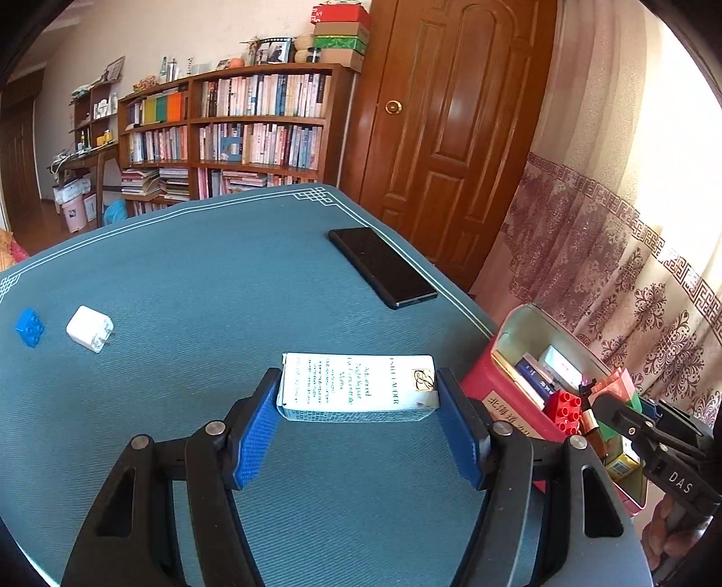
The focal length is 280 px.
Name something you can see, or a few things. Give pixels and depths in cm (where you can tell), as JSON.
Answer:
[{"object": "white printed carton", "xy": [357, 386], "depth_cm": 10.5}, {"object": "patterned curtain", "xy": [632, 289]}, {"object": "white plug adapter", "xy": [90, 328]}, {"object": "brown panelled door", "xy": [456, 127], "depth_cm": 102.0}, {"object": "black phone", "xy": [384, 267], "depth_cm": 34.9}, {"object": "table", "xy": [181, 280], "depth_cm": 27.8}]

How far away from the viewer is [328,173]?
3.834ft

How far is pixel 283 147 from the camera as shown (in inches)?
44.40

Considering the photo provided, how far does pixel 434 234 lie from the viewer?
1373mm

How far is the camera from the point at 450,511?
6.12 inches

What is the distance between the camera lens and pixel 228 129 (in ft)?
3.619

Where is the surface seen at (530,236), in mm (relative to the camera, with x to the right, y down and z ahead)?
(577, -217, 772)

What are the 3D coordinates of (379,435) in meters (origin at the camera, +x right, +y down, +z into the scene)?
(0.018, 0.105, 0.198)

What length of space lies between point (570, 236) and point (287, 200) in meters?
0.667

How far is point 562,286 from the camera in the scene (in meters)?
0.578

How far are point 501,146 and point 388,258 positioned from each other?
3.670 feet

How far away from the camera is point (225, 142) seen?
1.144m

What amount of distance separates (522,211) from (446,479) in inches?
46.54

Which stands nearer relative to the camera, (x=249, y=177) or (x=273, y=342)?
(x=273, y=342)

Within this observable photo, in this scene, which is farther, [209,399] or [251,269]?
[251,269]

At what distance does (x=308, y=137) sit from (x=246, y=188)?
1.414ft

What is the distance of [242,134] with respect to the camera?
111.0 cm

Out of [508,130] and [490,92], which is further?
[508,130]
